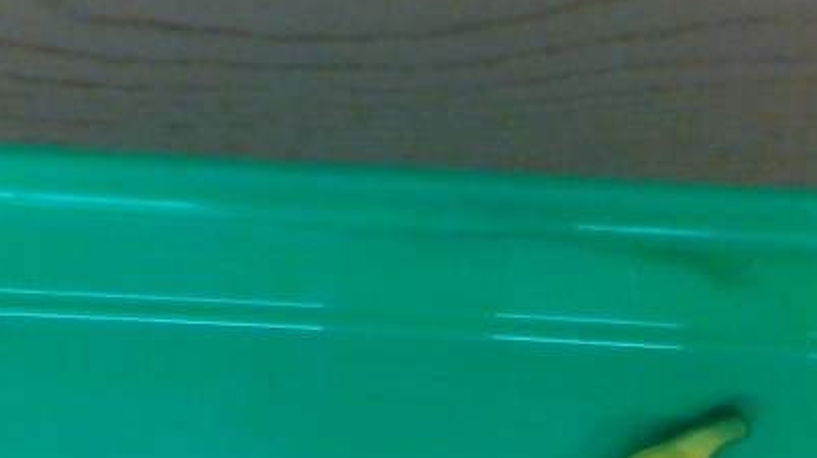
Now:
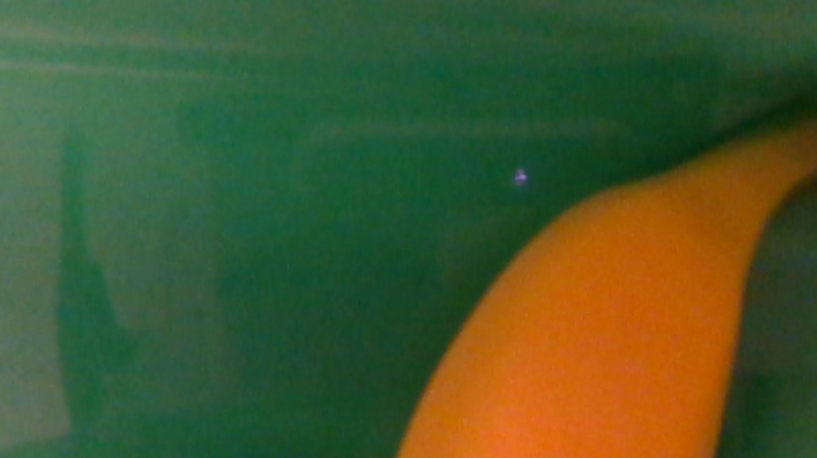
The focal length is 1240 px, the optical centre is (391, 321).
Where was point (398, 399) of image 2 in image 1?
out of view
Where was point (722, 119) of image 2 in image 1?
[683, 420]
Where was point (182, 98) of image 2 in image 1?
[464, 418]
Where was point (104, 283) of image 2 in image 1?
out of view
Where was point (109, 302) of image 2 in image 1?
out of view
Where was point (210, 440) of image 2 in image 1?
out of view
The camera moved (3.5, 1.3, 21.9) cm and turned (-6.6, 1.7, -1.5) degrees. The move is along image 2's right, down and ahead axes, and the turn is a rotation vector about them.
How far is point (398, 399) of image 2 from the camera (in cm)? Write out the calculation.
Match in image 1: out of view, so can't triangulate
Estimated depth ≈ 15.2 cm
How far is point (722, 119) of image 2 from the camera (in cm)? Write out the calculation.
Match in image 1: (683, 420)
Lens distortion: small
With the camera's turn undone = (683, 420) rotated by (6.6, -1.7, 1.5) degrees = (643, 284)
Parallax in y = 284 - 119 = 165 px
Pixels from centre = 284 - 321 = -37 px
Depth = (focal length * move down - pixels from centre * move ahead) / parallax = (1240 * 1.3 - (-37) * 21.9) / 165 = (1612 - (-810.3)) / 165 = 2422.3 / 165 = 14.7 cm
